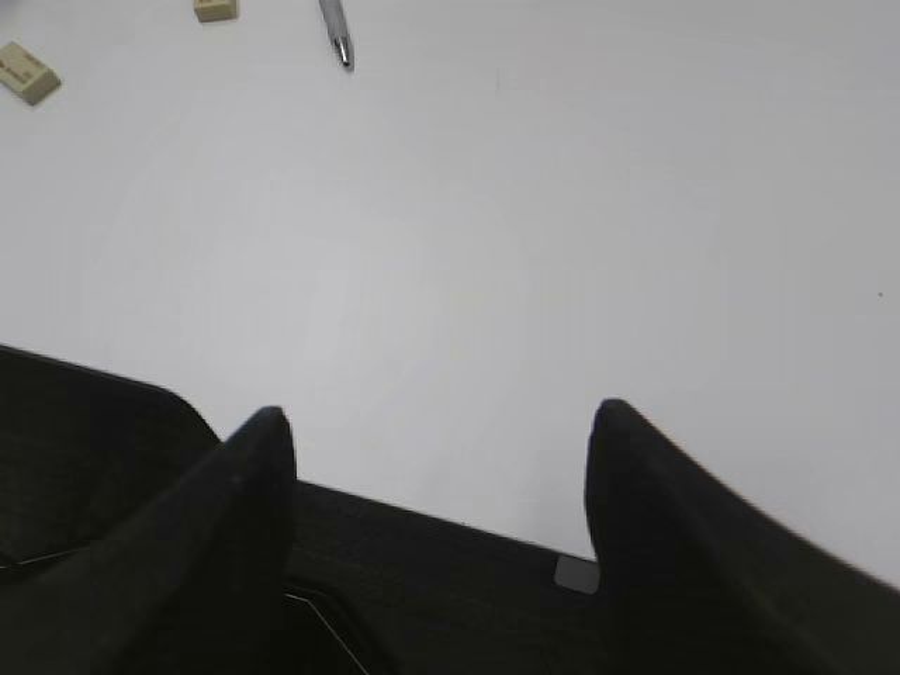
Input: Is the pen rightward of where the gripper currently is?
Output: No.
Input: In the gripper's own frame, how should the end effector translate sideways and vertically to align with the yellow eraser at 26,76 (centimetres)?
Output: 21.8 cm left, then 3.4 cm up.
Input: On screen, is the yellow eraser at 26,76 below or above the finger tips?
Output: Above.
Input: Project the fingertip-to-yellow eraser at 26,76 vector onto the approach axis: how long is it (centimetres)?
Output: 29.5 cm.
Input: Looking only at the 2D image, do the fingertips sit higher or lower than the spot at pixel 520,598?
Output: Higher.
